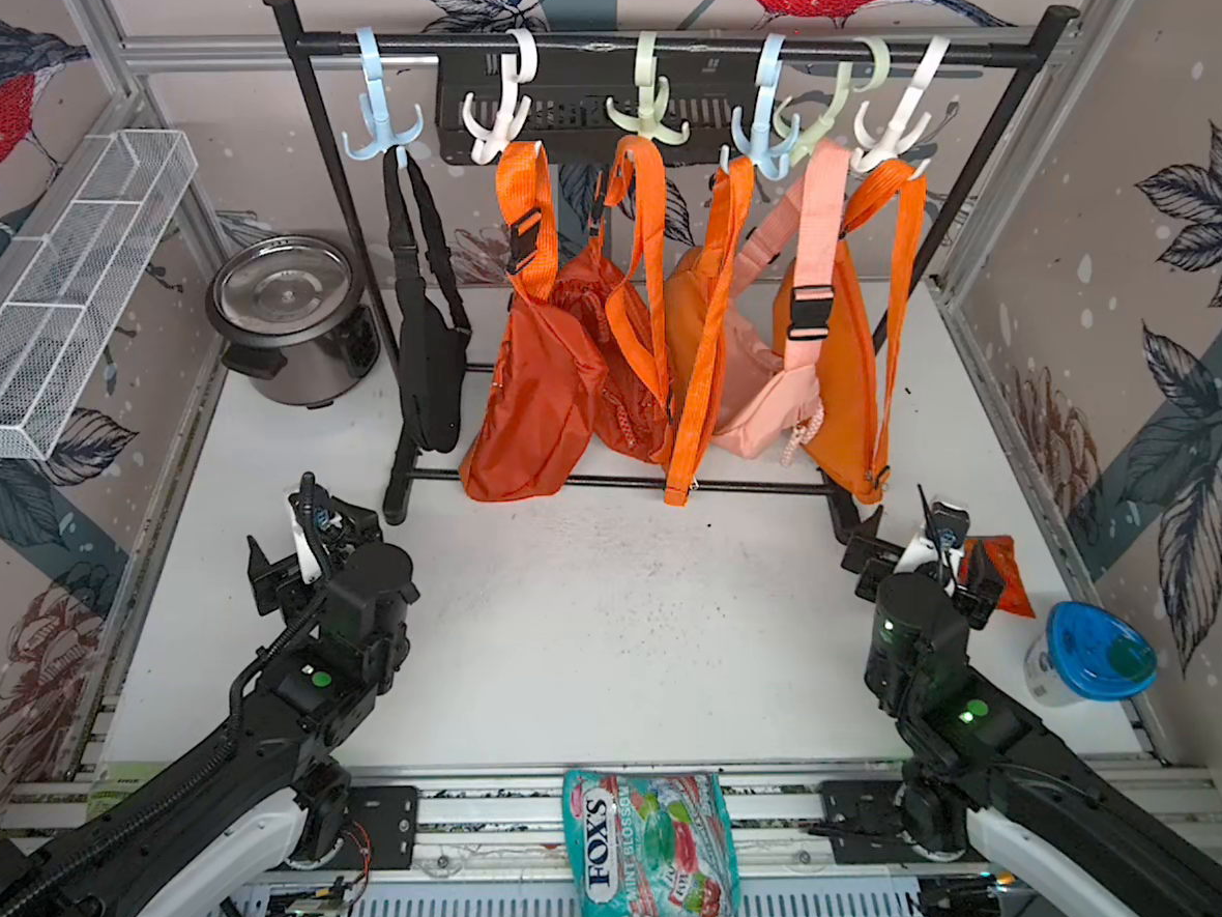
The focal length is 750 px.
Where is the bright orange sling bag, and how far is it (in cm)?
(851, 428), 89.9 cm
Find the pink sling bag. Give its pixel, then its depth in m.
(773, 408), 0.859 m
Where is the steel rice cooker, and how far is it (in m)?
(297, 297), 1.022 m
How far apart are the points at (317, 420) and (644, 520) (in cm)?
48.2
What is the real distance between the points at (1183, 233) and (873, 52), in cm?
43.8
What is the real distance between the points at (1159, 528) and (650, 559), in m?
0.559
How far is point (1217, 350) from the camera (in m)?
0.736
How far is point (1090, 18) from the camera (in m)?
0.909
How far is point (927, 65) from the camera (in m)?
0.611
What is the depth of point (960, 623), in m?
0.612
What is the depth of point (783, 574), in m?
0.921
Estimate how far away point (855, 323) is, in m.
0.881
